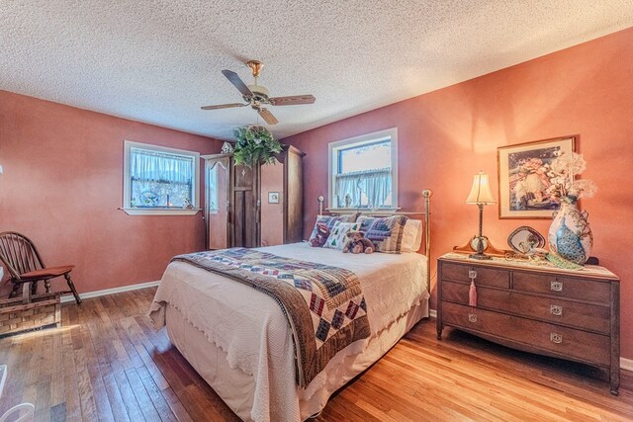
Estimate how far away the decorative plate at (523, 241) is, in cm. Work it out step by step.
Opposite edges: (507, 239), (544, 239)
Actual size ≈ 34.1 cm
Size in the image = 544 - 507 = 37 px
Focal length ≈ 260 px
Depth = focal length × actual size / size in the image = 260 × 34.1 / 37 = 239.6 cm
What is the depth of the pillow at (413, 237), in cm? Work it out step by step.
Opposite edges: (413, 219), (410, 252)
Actual size ≈ 36.3 cm
Size in the image = √((413 - 410)² + (252 - 219)²) = 33 px
Depth = focal length × actual size / size in the image = 260 × 36.3 / 33 = 286.0 cm
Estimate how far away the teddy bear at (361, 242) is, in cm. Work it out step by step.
Opposite edges: (343, 247), (375, 247)
Actual size ≈ 32.3 cm
Size in the image = 375 - 343 = 32 px
Depth = focal length × actual size / size in the image = 260 × 32.3 / 32 = 262.4 cm
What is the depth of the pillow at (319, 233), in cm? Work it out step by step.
Opposite edges: (324, 223), (314, 247)
Actual size ≈ 30.8 cm
Size in the image = √((324 - 314)² + (247 - 223)²) = 26 px
Depth = focal length × actual size / size in the image = 260 × 30.8 / 26 = 308.0 cm
